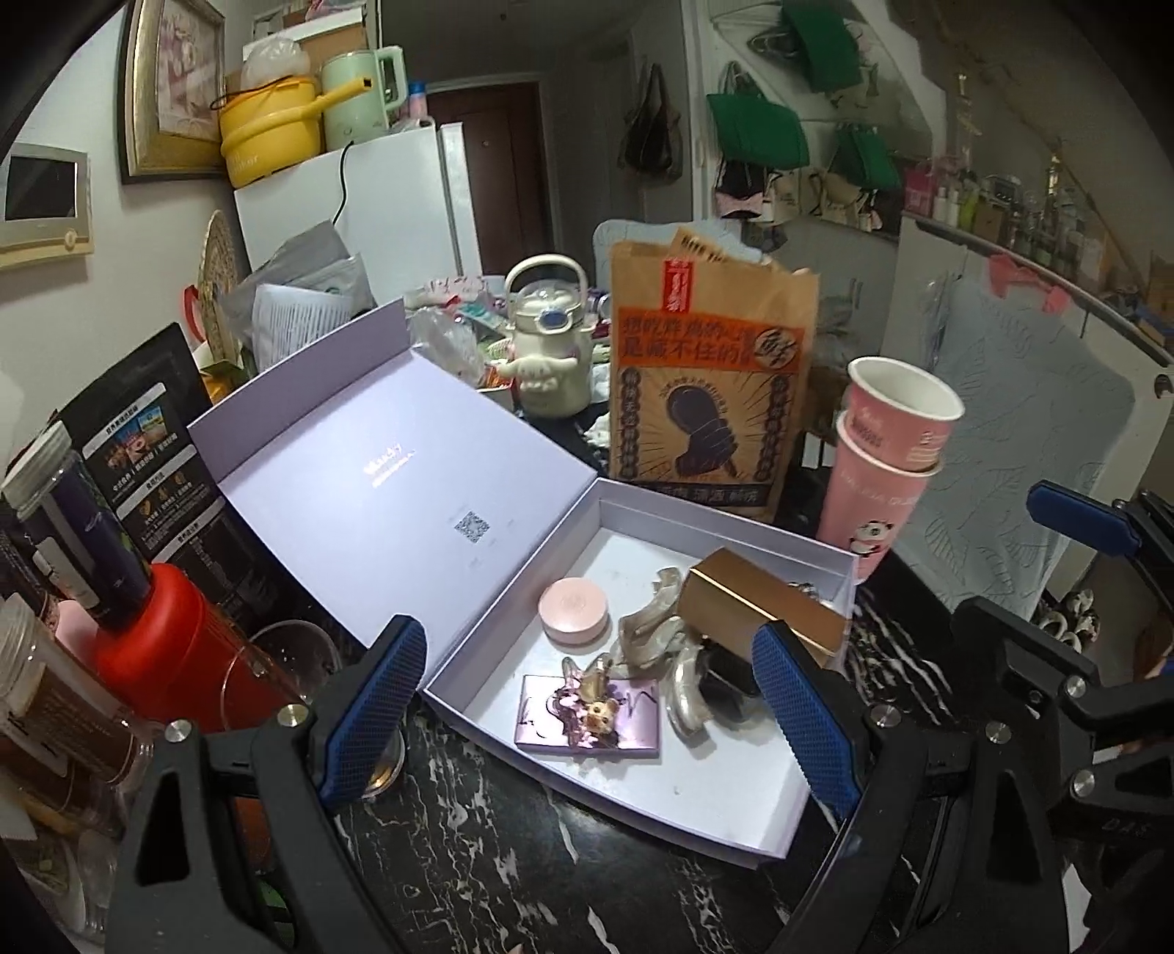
How wide does the hand have to open to take the cream kettle? Tell me briefly.
Close to 8.9 cm.
Distance of the cream kettle at pixel (548, 362) relative to the lavender box at pixel (397, 492)? Tell me briefly.
Approximately 24.7 cm.
depth from camera for the cream kettle
Answer in a sentence.
It's about 48.2 cm away.
Compute the depth of the lavender box at pixel (397, 492) in camera coordinates. Tell me briefly.
Around 30.6 cm.
How far away does the brown paper bag sit from the point where this was shot? Answer in a sentence.
The depth is 29.4 cm.
